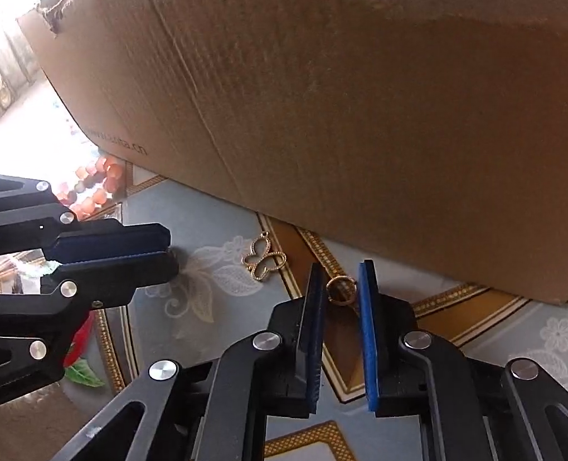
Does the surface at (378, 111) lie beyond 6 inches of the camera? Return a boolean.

False

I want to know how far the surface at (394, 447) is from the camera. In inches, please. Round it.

Somewhere near 4 inches.

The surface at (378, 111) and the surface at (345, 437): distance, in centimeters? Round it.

About 10 centimeters.

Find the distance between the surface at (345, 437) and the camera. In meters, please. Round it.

It's roughly 0.10 meters from the lens.

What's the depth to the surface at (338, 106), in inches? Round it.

The depth is 3 inches.

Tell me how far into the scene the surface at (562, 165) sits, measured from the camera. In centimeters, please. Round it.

Estimated at 5 centimeters.

